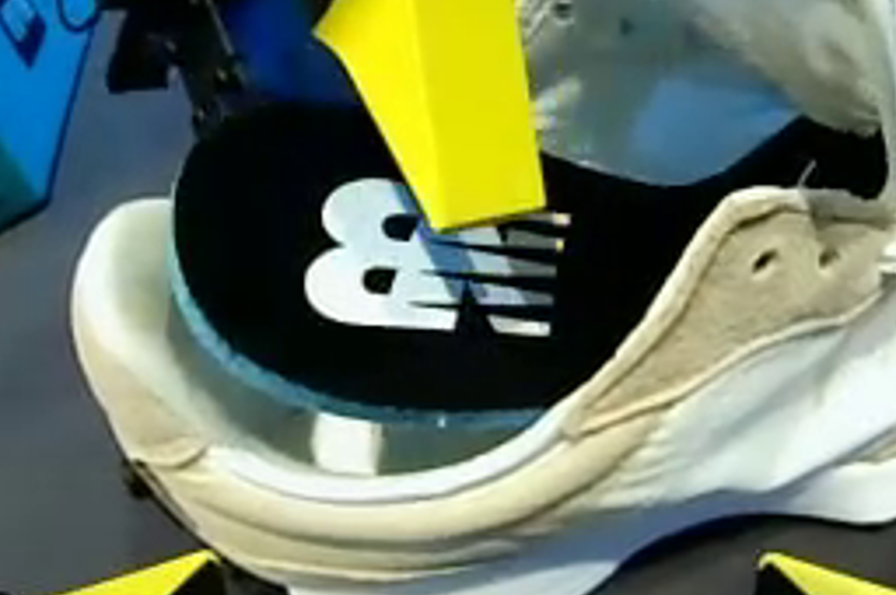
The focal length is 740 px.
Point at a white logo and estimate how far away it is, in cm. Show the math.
Location: (386, 271)
Endpoints: (338, 248), (549, 276)
Size in the image = sqrt((549 - 338)**2 + (276 - 248)**2) = 213 px
Physical size ~ 3.6 cm
Depth = focal length * physical size / size in the image = 740 * 3.6 / 213 = 12.5 cm
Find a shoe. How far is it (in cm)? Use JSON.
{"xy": [838, 348], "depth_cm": 12.5}
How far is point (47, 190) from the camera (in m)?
0.34
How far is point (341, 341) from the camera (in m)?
0.12
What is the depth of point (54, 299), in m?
0.29
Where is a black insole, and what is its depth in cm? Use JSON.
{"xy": [316, 278], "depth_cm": 12.0}
